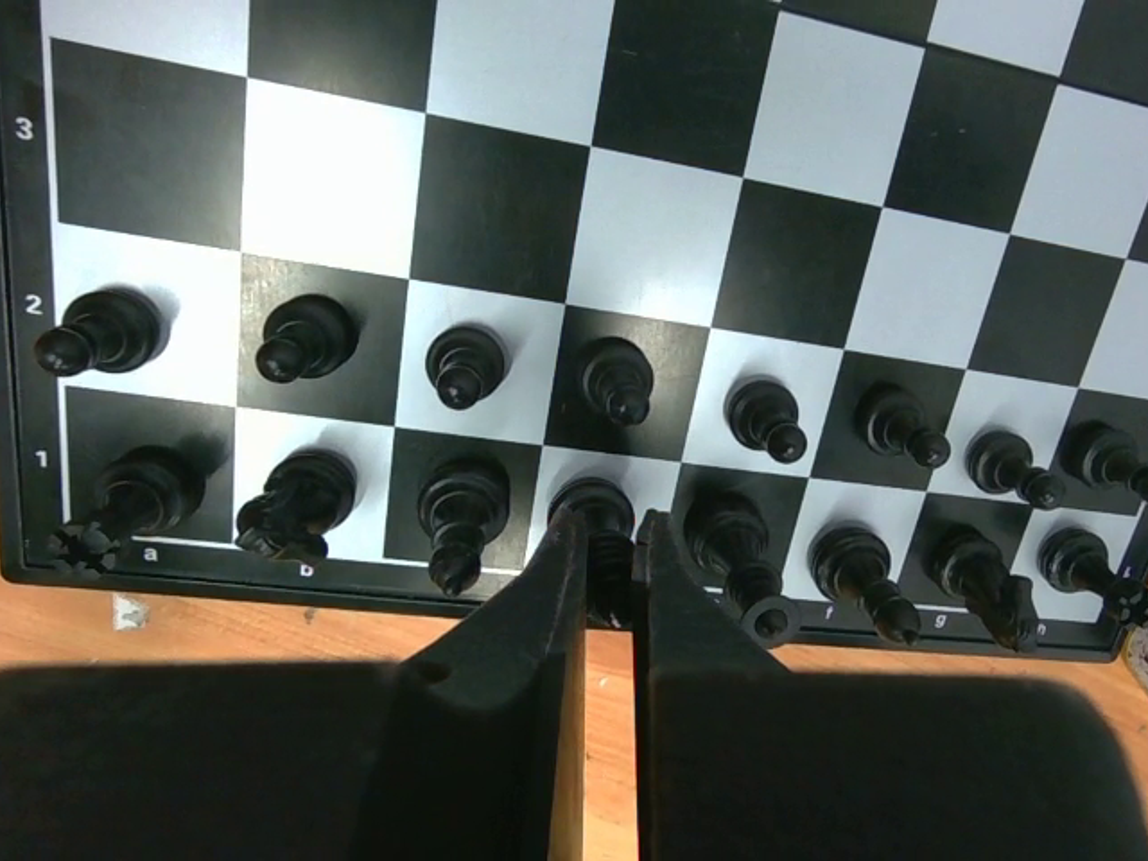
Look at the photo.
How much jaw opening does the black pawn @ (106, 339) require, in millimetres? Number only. 15
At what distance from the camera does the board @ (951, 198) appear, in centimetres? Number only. 16.6
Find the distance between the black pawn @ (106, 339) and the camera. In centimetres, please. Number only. 14.0
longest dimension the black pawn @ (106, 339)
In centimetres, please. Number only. 2.2
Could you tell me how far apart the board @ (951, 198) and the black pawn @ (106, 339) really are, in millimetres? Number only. 170
